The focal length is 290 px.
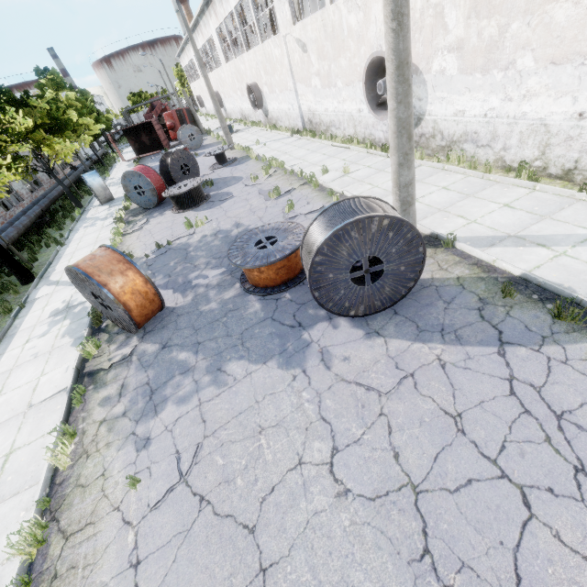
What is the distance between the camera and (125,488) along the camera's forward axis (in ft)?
14.5

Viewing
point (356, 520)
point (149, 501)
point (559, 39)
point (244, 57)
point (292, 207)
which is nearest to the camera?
point (356, 520)

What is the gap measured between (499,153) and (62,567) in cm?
1282

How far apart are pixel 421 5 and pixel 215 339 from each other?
37.3 feet

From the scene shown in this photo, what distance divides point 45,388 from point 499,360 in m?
9.09

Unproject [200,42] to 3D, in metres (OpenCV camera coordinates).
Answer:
(-11.19, -30.15, 35.28)

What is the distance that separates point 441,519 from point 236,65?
34023mm

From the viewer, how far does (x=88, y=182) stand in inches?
733

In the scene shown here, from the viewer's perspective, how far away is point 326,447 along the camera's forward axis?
4090 millimetres

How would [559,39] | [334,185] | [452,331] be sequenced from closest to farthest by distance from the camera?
[452,331] → [559,39] → [334,185]

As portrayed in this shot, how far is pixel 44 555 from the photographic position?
13.1 feet

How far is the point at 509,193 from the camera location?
771 centimetres

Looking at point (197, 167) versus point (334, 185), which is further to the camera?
point (197, 167)

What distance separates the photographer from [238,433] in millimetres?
4602

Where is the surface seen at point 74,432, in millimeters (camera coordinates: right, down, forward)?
(-4018, 2552, 5391)

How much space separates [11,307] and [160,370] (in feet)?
29.2

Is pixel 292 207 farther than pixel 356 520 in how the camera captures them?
Yes

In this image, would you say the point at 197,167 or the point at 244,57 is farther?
the point at 244,57

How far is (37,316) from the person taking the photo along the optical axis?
9.66 metres

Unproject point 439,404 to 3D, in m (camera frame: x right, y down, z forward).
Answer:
(2.05, 1.55, 4.12)

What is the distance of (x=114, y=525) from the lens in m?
4.06

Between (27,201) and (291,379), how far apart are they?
3096cm

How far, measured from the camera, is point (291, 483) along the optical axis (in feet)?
12.7
